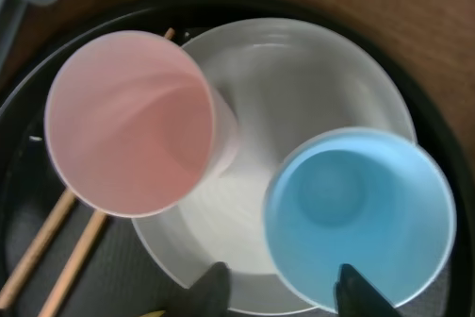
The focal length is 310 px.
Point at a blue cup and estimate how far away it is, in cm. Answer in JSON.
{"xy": [360, 212], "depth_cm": 20.0}
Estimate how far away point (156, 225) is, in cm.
20.8
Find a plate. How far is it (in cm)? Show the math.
Position in the image: (303, 86)
Opposite edges: (180, 284), (336, 33)
Size in the image = sqrt((336 - 180)**2 + (284 - 33)**2) = 296 px
Real size ~ 18.8 cm
Depth = focal length * real size / size in the image = 310 * 18.8 / 296 = 19.7 cm
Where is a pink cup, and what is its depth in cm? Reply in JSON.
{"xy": [142, 125], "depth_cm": 17.7}
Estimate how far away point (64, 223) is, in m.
0.225
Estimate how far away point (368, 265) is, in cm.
15.2
